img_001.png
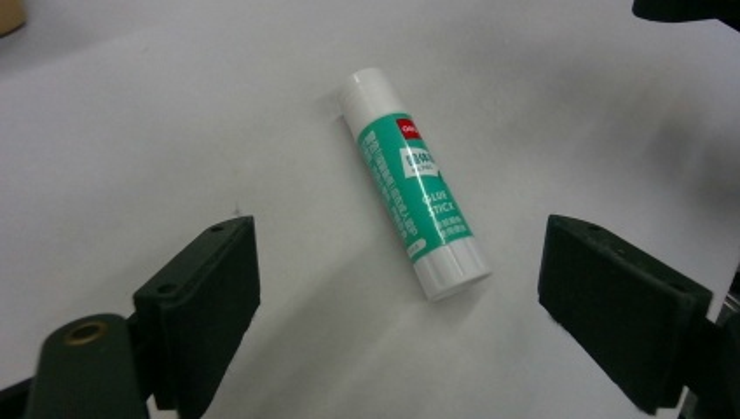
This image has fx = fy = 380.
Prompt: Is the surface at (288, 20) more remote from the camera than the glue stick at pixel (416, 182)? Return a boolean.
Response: True

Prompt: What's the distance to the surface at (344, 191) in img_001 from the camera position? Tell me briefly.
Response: Somewhere near 6.3 inches.

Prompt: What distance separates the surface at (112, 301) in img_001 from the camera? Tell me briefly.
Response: 4.8 inches or so.

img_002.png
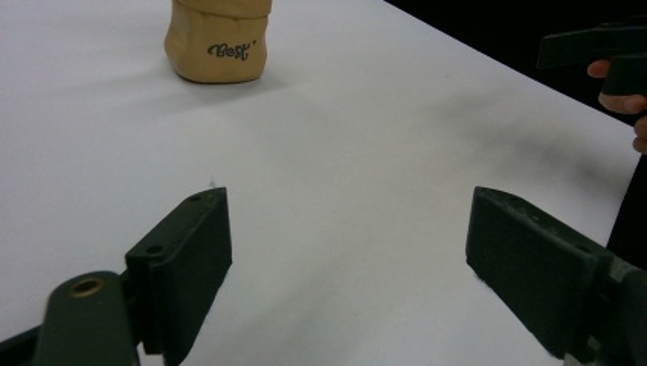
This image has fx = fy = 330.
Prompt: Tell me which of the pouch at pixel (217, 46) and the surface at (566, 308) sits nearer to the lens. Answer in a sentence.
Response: It looks like the surface at (566, 308) is nearer.

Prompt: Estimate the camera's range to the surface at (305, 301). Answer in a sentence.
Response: I'd estimate 6.5 inches.

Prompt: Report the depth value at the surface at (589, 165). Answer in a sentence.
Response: It's roughly 13.6 inches from the lens.

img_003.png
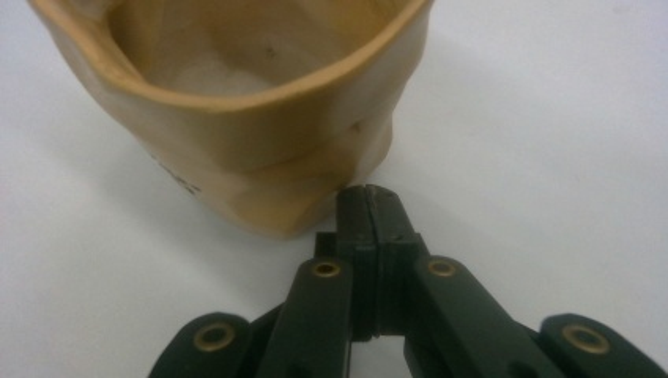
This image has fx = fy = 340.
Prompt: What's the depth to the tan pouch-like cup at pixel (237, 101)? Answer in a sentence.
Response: It's roughly 1.8 inches from the lens.

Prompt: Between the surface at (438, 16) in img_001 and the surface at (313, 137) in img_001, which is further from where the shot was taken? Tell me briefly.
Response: Looks like the surface at (438, 16) in img_001.

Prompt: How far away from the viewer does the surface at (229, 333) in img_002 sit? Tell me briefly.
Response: Estimated at 5.7 inches.

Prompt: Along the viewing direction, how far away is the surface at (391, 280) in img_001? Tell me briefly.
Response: Roughly 5.8 inches.

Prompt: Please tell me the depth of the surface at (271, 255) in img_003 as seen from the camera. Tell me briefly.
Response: Estimated at 4.5 inches.

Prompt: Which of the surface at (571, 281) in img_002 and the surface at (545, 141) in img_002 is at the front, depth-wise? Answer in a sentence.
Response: The closer one is the surface at (571, 281) in img_002.

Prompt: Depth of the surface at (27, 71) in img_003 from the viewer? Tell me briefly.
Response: Close to 5.3 inches.

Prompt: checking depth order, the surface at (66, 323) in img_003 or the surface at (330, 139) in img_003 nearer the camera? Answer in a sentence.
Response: The surface at (330, 139) in img_003 is closest.

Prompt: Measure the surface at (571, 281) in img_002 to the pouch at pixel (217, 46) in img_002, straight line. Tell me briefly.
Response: Looks like 10.3 inches.

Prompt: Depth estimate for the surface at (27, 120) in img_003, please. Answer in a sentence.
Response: I'd say 5.0 inches.

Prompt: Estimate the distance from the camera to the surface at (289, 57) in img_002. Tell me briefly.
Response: Roughly 13.9 inches.

